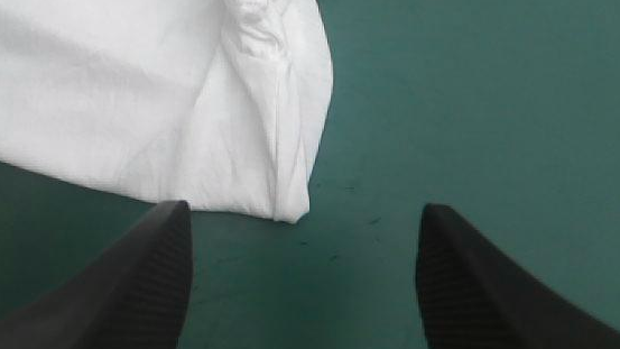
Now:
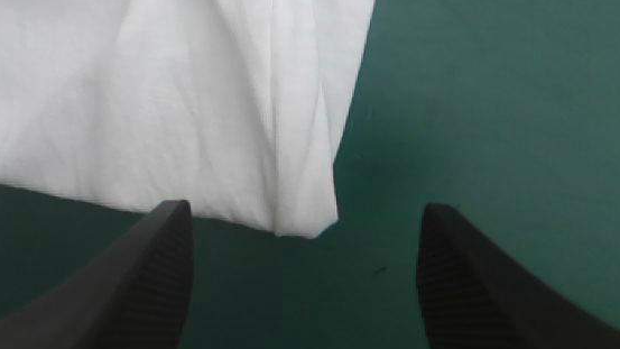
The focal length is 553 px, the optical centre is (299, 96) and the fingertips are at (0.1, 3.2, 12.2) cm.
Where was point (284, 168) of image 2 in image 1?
[280, 175]
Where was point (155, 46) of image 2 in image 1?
[211, 113]
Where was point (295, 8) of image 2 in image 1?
[289, 92]
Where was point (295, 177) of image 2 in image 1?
[286, 181]
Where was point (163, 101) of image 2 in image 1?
[213, 144]
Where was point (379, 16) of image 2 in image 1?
[334, 105]
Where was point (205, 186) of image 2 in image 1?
[235, 191]
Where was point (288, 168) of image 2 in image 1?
[283, 175]
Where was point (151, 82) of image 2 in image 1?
[207, 133]
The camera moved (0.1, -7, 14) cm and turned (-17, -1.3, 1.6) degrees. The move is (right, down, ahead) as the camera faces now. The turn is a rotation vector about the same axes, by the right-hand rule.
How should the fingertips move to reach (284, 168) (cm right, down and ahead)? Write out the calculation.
Same point in image 1: (280, 175)
Lens distortion: small
Corrected for the turn = (280, 175) rotated by (17, 1.3, -1.6) degrees = (293, 10)
Disparity in y = 10 − 168 = -158 px
Pixels from centre = 10 − 96 = -86 px
Depth = (focal length × move down − pixels from centre × move ahead) ÷ disparity = (553 × (-7) − (-86) × 14) ÷ (-158) = (-3871 − (-1204)) ÷ (-158) = -2667 ÷ (-158) = 16.9 cm
Right of the camera = (x − centre x) × depth ÷ focal length = (284 − 299) × 16.9 ÷ 553 = -0.5 cm
Down from the camera = (y − centre y) × depth ÷ focal length = (168 − 96) × 16.9 ÷ 553 = 2.2 cm
From the fingertips = (right, down, depth) − fingertips = (-0.5, 2.2, 16.9) − (0.1, 3.2, 12.2) = (-0.6, -1.0, 4.7) cm
Between the fingers? no
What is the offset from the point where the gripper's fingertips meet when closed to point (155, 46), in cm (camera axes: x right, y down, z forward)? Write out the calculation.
Same point in image 1: (211, 113)
Lens distortion: small
Corrected for the turn = (211, 113) rotated by (17, 1.3, -1.6) degrees = (219, -52)
Disparity in y = -52 − 46 = -98 px
Pixels from centre = -52 − 96 = -148 px
Depth = (focal length × move down − pixels from centre × move ahead) ÷ disparity = (553 × (-7) − (-148) × 14) ÷ (-98) = (-3871 − (-2072)) ÷ (-98) = -1799 ÷ (-98) = 18.4 cm
Right of the camera = (x − centre x) × depth ÷ focal length = (155 − 299) × 18.4 ÷ 553 = -4.8 cm
Down from the camera = (y − centre y) × depth ÷ focal length = (46 − 96) × 18.4 ÷ 553 = -1.7 cm
From the fingertips = (right, down, depth) − fingertips = (-4.8, -1.7, 18.4) − (0.1, 3.2, 12.2) = (-4.9, -4.9, 6.2) cm
Between the fingers? no
